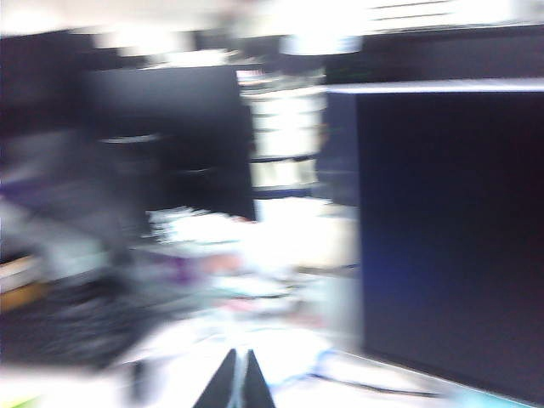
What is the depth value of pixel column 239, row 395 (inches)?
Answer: About 3.3 inches.
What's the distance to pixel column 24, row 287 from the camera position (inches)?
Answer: About 35.1 inches.
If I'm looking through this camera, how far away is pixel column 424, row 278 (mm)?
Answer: About 396 millimetres.
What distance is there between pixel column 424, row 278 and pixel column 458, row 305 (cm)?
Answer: About 4.2 centimetres.
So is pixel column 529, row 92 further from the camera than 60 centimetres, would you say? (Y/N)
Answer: N.
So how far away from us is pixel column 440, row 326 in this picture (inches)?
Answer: About 16.1 inches.
